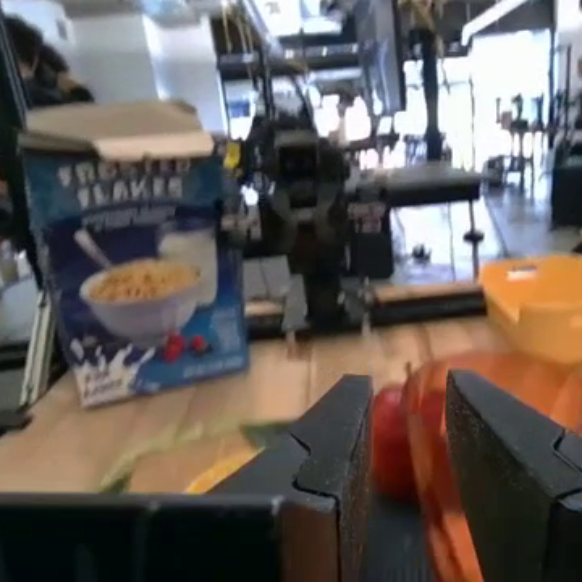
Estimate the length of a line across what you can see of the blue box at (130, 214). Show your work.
Actual span ≈ 32.4 cm
Endpoints: (109, 105), (164, 389)
Span in pixels = √((164 - 109)² + (389 - 105)²) = 289 px
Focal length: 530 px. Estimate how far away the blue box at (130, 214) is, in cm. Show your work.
Depth = focal length × actual span / span in pixels = 530 × 32.4 / 289 = 59.4 cm
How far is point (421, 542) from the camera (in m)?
0.37
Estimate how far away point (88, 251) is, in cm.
56.3
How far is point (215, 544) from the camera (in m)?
0.04
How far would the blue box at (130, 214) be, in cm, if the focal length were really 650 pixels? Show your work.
Depth = focal length × actual span / span in pixels = 650 × 32.4 / 289 = 72.9 cm
